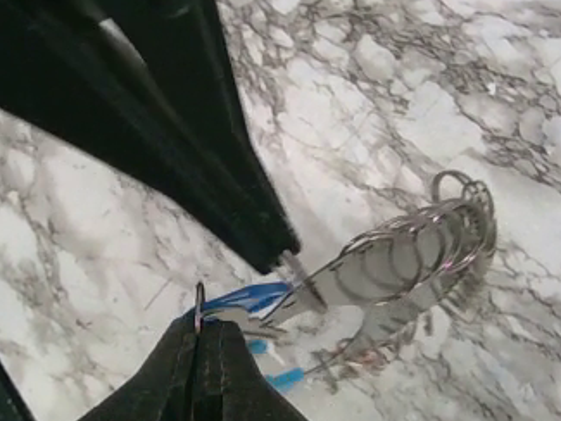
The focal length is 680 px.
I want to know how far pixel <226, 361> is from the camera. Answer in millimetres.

approx. 112 mm

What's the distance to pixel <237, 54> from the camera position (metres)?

approx. 0.528 m

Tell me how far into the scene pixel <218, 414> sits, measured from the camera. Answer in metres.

approx. 0.089 m

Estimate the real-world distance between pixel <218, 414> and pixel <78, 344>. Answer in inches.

approx. 17.5 in

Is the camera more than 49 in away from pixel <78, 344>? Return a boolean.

false

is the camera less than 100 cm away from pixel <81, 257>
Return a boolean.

true

